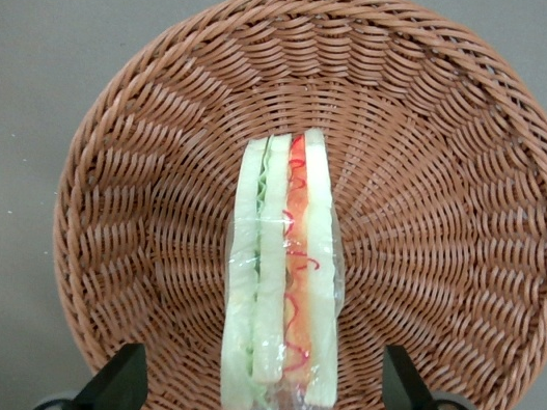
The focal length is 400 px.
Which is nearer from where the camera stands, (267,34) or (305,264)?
(305,264)

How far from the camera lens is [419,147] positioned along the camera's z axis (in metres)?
0.25

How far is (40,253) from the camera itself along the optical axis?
0.964 ft

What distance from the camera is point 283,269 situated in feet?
0.61

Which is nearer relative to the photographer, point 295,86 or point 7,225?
point 295,86

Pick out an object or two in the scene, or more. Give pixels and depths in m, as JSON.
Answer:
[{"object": "sandwich", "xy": [279, 269], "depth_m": 0.185}, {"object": "basket", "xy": [450, 228], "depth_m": 0.253}]

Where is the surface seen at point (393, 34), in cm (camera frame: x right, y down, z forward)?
(6.3, -8.8, 20.9)

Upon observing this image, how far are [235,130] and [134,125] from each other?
0.06 metres

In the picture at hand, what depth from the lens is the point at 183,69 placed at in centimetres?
22.3

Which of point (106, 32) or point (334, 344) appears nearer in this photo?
point (334, 344)

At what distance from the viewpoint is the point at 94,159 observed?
232mm

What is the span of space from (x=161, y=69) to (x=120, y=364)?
14.9cm

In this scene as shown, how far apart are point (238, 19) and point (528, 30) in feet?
0.61

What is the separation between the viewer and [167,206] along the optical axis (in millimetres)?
270

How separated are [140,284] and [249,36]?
0.558 feet

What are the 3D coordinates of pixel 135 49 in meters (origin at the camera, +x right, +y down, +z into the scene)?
(-0.089, -0.100, 0.269)

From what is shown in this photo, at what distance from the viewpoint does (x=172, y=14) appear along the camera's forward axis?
265 mm

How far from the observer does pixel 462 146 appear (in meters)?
0.24
